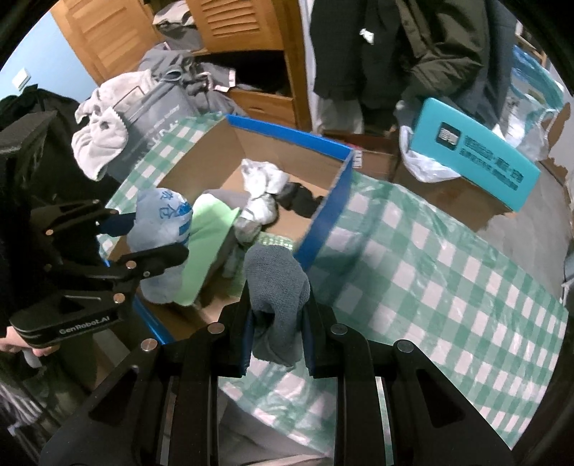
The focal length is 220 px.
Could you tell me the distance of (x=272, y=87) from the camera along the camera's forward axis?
91.6 centimetres

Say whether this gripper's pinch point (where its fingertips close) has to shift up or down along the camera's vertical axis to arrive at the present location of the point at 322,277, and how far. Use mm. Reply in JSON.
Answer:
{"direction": "down", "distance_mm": 25}

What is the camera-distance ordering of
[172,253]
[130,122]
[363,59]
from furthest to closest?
[130,122] > [363,59] > [172,253]

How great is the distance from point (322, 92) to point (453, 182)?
0.398m

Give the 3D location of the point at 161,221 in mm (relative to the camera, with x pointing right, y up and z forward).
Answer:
(-83, 7, 142)

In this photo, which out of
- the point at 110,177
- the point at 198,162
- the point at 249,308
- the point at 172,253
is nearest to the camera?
the point at 249,308

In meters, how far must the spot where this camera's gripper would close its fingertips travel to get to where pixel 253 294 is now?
0.036

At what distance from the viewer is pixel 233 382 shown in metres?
0.248

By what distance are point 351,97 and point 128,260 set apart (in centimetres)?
57.9

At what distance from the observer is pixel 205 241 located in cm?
29.5

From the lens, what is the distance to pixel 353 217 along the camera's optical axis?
31.7 cm

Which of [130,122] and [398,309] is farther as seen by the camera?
[130,122]

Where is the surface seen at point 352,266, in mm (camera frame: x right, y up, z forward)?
(99, -46, 281)

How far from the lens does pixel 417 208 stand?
0.293 m

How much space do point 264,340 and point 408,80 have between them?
61.2 cm

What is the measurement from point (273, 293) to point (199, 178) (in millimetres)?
310

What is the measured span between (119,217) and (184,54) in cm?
87.8

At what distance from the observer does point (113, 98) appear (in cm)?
45.6

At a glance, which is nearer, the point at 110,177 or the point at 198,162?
the point at 198,162

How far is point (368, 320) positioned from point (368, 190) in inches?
7.70

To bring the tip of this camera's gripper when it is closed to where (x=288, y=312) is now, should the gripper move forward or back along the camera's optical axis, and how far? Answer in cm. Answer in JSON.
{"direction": "back", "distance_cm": 3.7}

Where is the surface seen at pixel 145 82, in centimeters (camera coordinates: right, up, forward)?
(-44.7, 50.1, 51.9)

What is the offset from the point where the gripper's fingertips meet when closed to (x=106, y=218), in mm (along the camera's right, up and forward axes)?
(-142, 47, 12)

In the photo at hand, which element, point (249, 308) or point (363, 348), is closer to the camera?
point (363, 348)

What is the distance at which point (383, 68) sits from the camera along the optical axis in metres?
0.362

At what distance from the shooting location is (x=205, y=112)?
775 millimetres

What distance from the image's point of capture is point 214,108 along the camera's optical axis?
805mm
